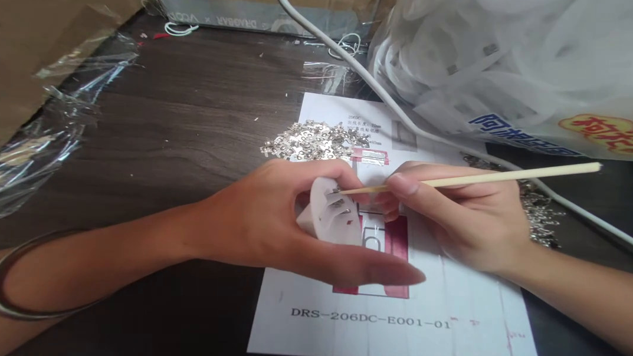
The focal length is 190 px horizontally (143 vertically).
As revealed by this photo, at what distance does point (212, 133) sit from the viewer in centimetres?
17.2

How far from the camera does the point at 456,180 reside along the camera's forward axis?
0.377 feet

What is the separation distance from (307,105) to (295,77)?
0.05 meters

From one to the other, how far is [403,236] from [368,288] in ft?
0.20

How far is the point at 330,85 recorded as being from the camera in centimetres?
21.0

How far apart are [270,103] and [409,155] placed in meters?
0.17

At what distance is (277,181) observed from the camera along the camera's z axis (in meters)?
0.10

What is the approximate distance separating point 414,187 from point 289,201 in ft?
0.23

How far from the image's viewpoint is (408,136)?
205mm

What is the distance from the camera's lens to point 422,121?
20.0 centimetres

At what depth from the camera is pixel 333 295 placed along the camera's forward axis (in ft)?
0.49

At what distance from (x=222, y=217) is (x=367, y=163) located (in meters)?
0.14

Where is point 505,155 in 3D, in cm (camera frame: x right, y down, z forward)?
(20.5, -3.3, 21.5)

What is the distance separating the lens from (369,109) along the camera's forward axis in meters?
0.21

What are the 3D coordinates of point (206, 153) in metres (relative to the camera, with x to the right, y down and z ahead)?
(-0.104, -0.031, 0.165)

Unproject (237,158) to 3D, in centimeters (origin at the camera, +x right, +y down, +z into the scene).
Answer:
(-7.5, -2.5, 16.9)

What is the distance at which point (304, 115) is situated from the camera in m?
0.19
